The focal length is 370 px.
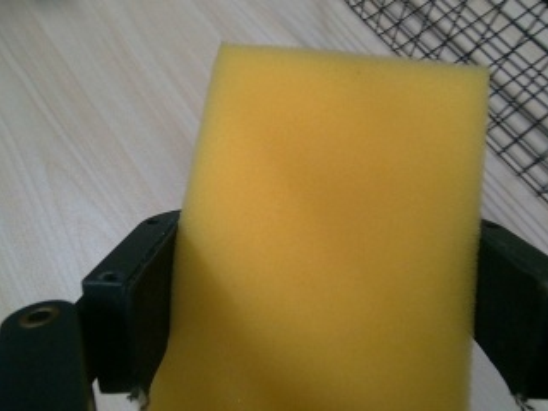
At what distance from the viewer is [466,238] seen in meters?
0.082

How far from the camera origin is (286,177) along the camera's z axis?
0.085 metres

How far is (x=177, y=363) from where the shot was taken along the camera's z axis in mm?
84

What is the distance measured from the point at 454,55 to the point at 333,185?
0.164 metres

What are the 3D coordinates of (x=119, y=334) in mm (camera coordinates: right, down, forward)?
(-28, 23, 66)

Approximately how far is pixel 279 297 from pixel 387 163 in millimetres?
38

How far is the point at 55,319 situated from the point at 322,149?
6.2cm

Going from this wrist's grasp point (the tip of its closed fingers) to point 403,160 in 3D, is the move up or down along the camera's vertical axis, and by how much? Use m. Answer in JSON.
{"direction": "up", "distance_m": 0.019}

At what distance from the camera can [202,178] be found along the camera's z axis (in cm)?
8.8

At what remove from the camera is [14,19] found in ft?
0.765

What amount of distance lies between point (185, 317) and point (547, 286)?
0.236ft

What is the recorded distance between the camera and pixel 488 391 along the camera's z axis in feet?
0.499

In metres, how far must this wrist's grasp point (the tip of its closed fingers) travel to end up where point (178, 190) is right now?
0.100

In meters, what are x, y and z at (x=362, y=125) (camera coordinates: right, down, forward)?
(0.020, -0.018, 0.085)

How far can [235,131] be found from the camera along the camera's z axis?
0.089 meters

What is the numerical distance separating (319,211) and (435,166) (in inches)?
1.10

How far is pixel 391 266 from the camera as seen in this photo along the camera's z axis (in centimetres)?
8.0

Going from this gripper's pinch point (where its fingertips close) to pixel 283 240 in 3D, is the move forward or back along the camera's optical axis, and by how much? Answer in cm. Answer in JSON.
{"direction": "back", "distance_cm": 2.9}

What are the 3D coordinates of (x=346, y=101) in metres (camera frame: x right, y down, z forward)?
(0.017, -0.024, 0.086)

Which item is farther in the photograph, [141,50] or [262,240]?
[141,50]

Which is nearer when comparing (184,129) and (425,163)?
(425,163)

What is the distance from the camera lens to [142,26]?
0.224 metres

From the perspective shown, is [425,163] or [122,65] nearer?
[425,163]

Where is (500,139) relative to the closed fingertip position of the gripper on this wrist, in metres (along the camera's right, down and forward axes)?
(0.104, -0.042, 0.073)

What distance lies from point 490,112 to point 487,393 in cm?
13.4
